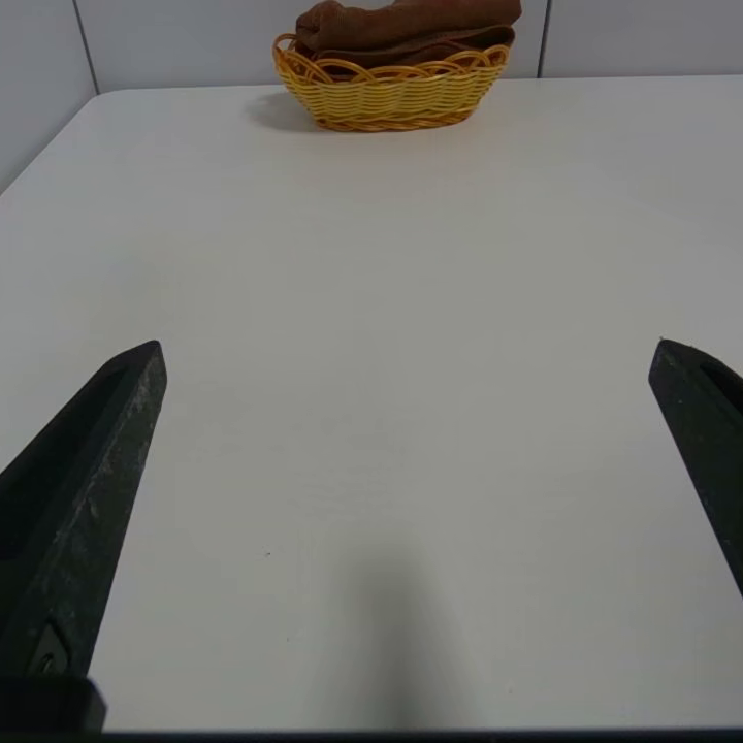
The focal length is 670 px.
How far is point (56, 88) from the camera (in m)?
0.536
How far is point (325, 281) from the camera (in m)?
0.351
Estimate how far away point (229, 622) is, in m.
0.205
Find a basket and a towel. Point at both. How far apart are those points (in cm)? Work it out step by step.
Basket: at (382, 99), depth ≈ 47.2 cm
Towel: at (415, 32), depth ≈ 46.6 cm
Gap in the image plane ≈ 5.0 cm
Depth gap = 47.2 - 46.6 = 0.6 cm
Total distance = √(gap in the image plane² + depth gap²) = √(5.0² + 0.6²) = 5.0 cm
